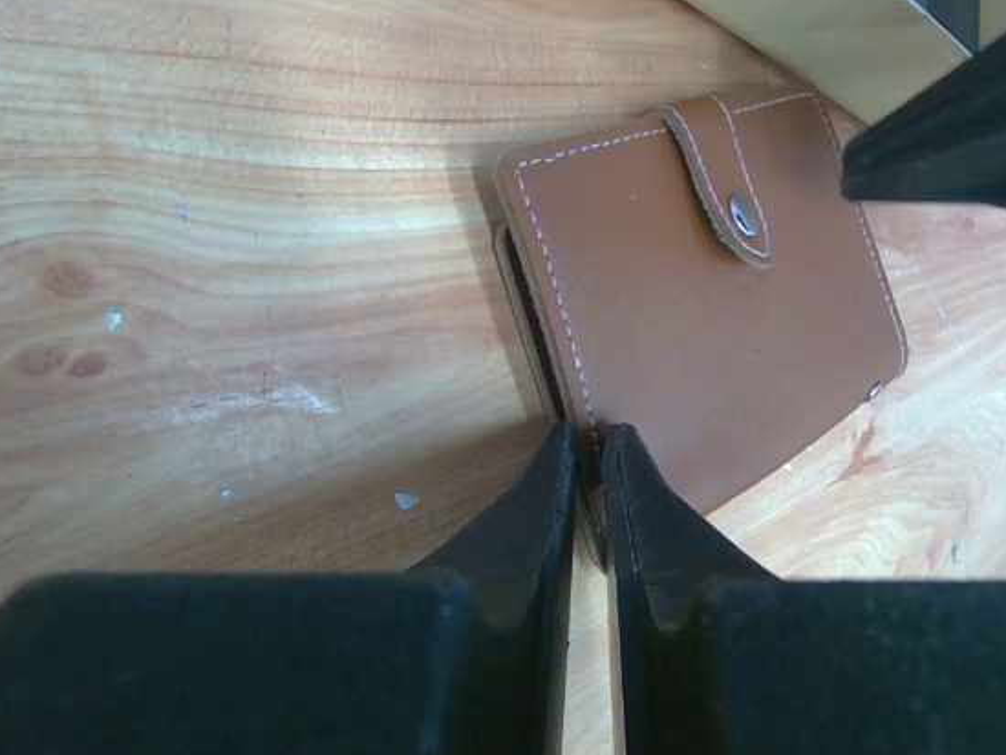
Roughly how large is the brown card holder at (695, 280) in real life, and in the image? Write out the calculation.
Real size: about 8.2 cm
Edges: (644, 119), (759, 479)
Size in the image = sqrt((759 - 644)^2 + (479 - 119)^2) = 378 px
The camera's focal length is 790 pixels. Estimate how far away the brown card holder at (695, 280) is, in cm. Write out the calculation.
Distance from the camera = focal length * real size / size in the image = 790 * 8.2 / 378 = 17.1 cm
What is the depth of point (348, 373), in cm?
12.6
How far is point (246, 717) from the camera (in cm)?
3.1
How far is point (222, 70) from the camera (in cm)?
11.5
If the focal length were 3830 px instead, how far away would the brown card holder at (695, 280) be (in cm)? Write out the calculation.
Distance from the camera = focal length * real size / size in the image = 3830 * 8.2 / 378 = 83.1 cm
